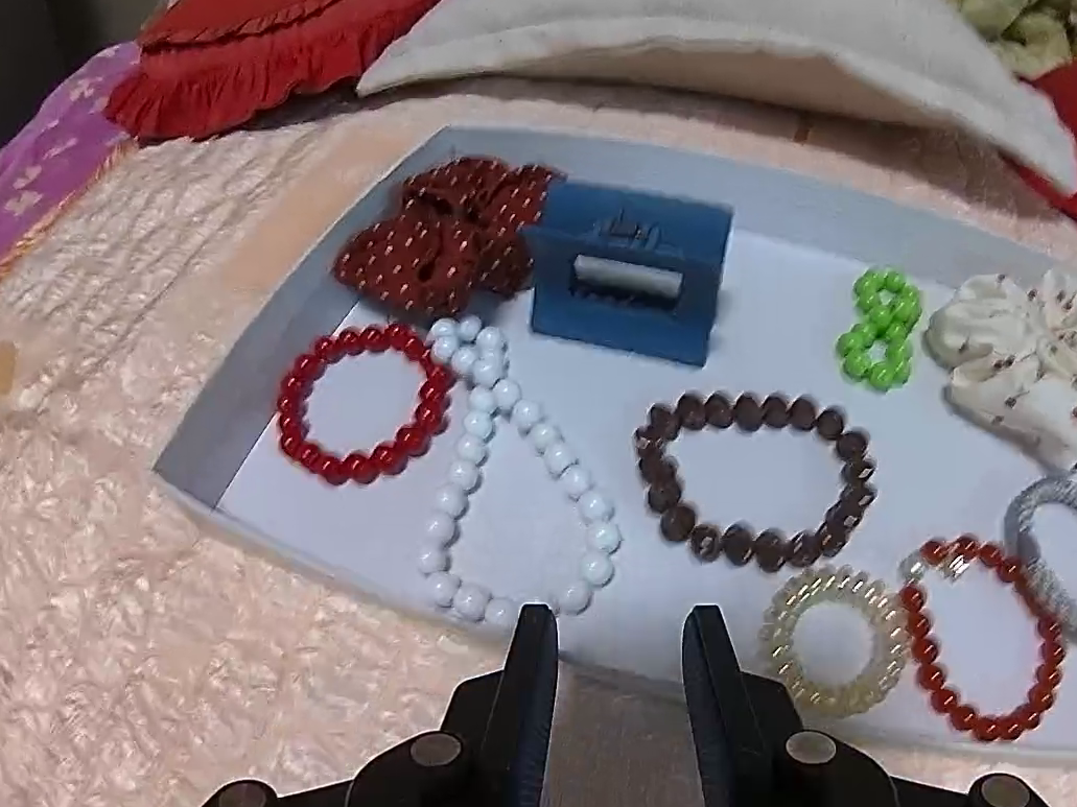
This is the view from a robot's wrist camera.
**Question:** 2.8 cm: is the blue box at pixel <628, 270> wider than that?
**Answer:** Yes.

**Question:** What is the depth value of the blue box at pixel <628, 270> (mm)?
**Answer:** 206 mm.

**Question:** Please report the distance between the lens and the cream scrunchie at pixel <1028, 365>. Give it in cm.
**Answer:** 18.9 cm.

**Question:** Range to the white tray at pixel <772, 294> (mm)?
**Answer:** 242 mm.

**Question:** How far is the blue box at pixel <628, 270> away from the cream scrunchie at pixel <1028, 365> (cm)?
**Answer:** 14.4 cm.

